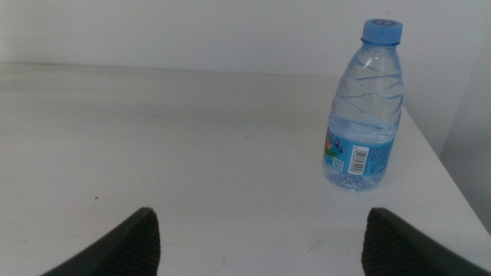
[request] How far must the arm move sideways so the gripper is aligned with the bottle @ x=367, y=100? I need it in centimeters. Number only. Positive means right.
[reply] 10.2
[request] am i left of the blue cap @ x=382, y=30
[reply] Yes.
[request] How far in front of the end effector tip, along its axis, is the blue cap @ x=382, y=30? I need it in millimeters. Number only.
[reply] 200
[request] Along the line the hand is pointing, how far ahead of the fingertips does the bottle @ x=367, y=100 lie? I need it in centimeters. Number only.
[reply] 20.6
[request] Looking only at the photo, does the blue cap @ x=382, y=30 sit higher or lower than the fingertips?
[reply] Higher.
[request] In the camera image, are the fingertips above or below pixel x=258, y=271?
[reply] Above.
